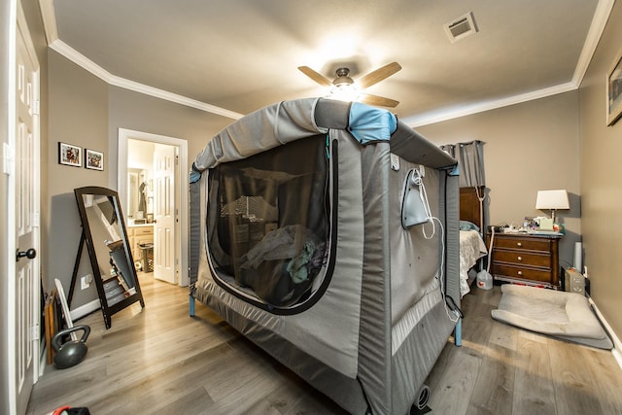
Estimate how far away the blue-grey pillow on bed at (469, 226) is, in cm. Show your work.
Edges: (459, 225), (479, 227)
Real size ≈ 29.2 cm
Size in pixels = sqrt((479 - 459)^2 + (227 - 225)^2) = 20 px
Focal length ≈ 250 px
Depth = focal length * real size / size in pixels = 250 * 29.2 / 20 = 365.0 cm
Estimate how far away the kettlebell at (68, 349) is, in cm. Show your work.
Edges: (71, 327), (71, 367)
Real size ≈ 28.1 cm
Size in pixels = 367 - 327 = 40 px
Depth = focal length * real size / size in pixels = 250 * 28.1 / 40 = 175.6 cm
